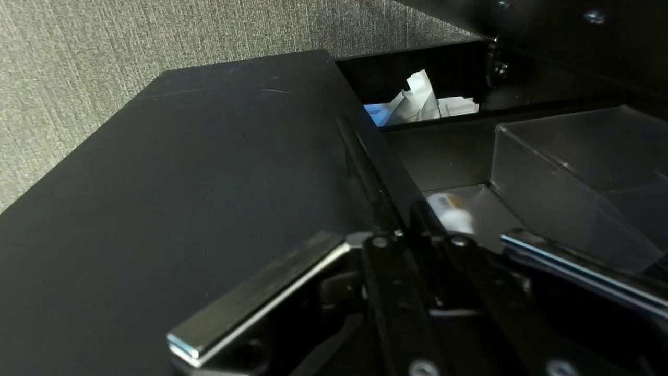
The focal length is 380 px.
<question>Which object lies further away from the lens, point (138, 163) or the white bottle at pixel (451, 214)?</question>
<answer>the white bottle at pixel (451, 214)</answer>
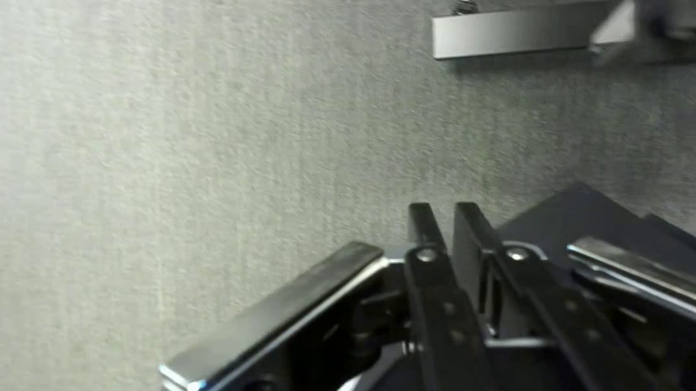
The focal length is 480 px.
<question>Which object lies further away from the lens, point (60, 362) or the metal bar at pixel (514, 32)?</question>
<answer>point (60, 362)</answer>
